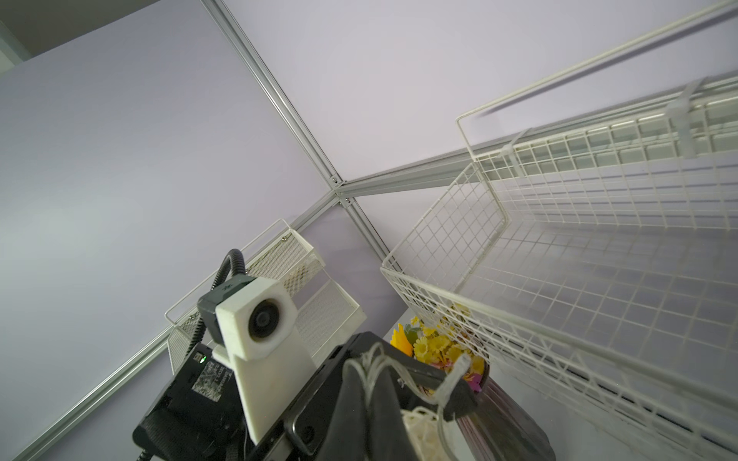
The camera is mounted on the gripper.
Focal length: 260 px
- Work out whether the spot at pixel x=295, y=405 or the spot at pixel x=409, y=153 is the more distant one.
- the spot at pixel x=409, y=153
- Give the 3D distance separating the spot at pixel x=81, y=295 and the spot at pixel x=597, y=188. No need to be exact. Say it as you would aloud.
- eighty-four centimetres
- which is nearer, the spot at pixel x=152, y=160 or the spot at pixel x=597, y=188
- the spot at pixel x=597, y=188
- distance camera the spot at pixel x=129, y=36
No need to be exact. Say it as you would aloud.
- fifty-three centimetres
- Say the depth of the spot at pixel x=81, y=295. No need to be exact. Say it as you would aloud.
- fifty-two centimetres
